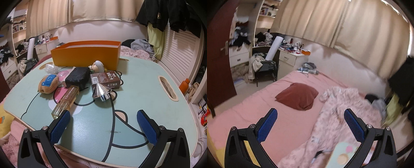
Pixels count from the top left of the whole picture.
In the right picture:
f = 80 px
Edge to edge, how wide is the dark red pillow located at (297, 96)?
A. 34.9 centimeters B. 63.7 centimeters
A. 34.9 centimeters
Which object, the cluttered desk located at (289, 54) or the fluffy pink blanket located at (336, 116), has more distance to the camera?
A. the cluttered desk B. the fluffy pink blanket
A. the cluttered desk
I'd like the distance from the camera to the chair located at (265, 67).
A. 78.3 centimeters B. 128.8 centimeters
B. 128.8 centimeters
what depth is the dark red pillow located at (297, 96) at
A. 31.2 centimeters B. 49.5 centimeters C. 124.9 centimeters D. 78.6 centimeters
D. 78.6 centimeters
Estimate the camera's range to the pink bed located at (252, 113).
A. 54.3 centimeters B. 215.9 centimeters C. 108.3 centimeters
A. 54.3 centimeters
